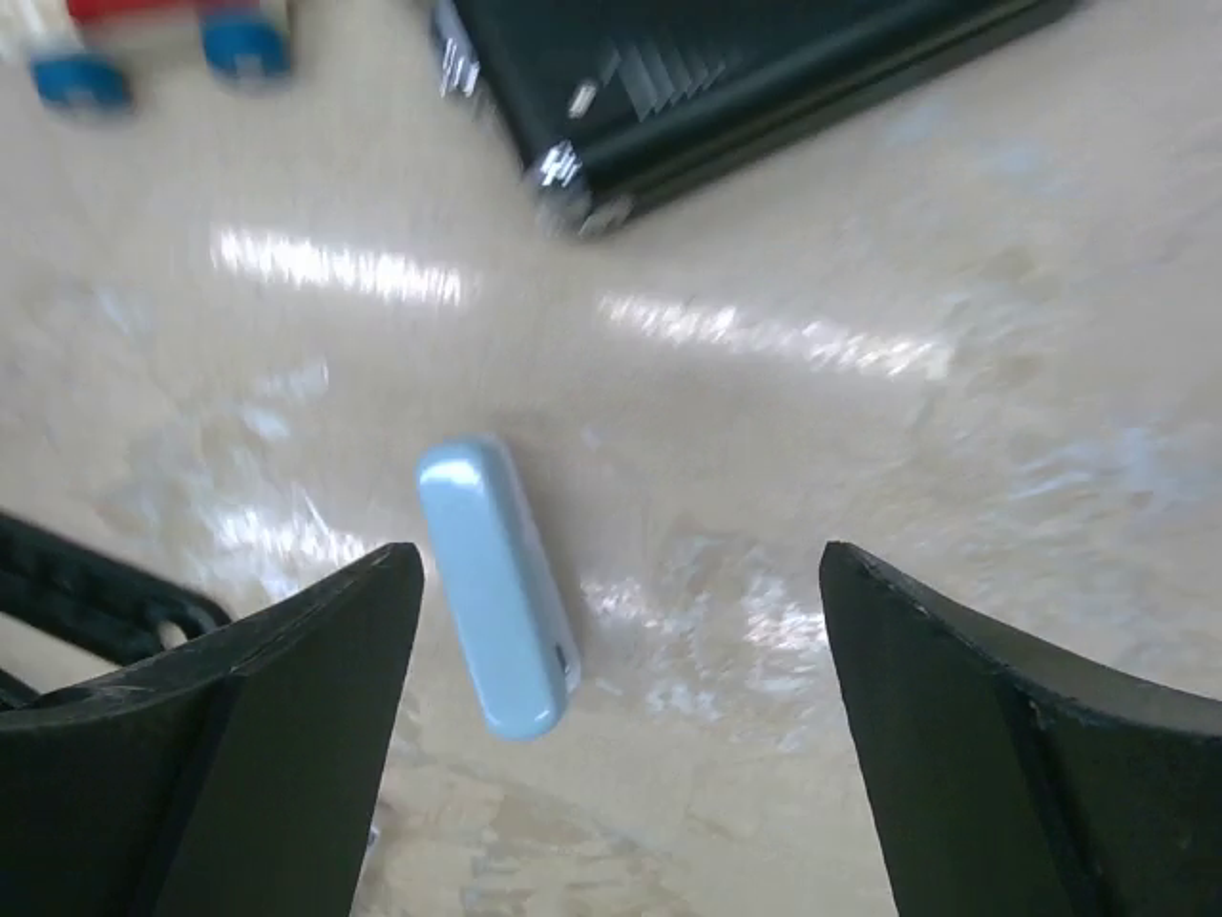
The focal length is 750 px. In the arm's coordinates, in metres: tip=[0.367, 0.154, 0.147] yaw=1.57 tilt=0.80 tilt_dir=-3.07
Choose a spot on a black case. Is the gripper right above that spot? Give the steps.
Black case: at (631, 100)
Going straight down, the gripper lands at: (651, 487)
Offset right in the picture ≈ -0.003 m
Offset up in the picture ≈ 0.117 m
Picture right, in the arm's axes = (cos(yaw), sin(yaw)) = (cos(1.57), sin(1.57)) = (0.001, 1.000)
Picture up, in the arm's axes = (-sin(yaw), cos(yaw)) = (-1.000, 0.001)
Move = offset right × picture right + offset up × picture up = -0.003 × (0.001, 1.000) + 0.117 × (-1.000, 0.001) = (-0.117, -0.003) m
New position = tip + move = (0.367, 0.154) + (-0.117, -0.003) = (0.250, 0.151) m
Length of the move = √((-0.117)² + (-0.003)²) = 0.117 m
Lined up (within 0.02 m)? 0.117 ≥ 0.02, so no
